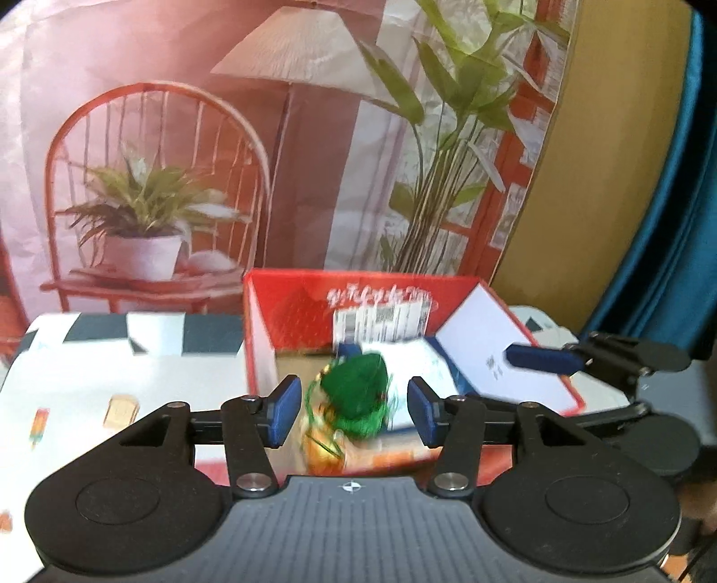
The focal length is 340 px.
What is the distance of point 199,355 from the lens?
37.2cm

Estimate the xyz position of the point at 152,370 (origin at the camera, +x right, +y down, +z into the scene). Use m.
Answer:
(-0.233, 0.083, 0.333)

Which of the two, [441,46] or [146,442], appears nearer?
[146,442]

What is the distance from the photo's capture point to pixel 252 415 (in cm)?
8.9

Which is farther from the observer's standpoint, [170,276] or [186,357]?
[170,276]

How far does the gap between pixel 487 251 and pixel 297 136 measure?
1.426 ft

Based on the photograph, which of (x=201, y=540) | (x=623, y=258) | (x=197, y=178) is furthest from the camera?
(x=623, y=258)

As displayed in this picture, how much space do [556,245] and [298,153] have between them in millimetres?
548

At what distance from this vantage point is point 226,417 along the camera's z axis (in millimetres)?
86

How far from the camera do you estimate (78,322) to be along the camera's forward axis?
0.359 metres

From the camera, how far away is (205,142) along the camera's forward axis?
411 millimetres

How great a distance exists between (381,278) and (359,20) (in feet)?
1.249

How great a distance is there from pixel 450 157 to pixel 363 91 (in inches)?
7.33

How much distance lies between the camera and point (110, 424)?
0.847ft

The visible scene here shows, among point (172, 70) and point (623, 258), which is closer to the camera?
point (172, 70)

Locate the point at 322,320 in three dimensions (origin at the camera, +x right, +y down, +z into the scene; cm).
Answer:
(-3.3, 2.4, 38.1)

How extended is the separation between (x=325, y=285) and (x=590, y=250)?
0.592 m

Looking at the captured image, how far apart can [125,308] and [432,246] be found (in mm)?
594

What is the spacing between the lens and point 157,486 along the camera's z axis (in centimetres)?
5.0

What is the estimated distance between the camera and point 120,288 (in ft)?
1.621

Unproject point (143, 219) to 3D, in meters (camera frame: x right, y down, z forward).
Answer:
(-0.331, -0.128, 0.444)

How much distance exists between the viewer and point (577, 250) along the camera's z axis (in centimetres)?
58.9

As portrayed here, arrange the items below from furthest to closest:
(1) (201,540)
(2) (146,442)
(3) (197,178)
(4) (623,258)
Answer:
(4) (623,258) → (3) (197,178) → (2) (146,442) → (1) (201,540)
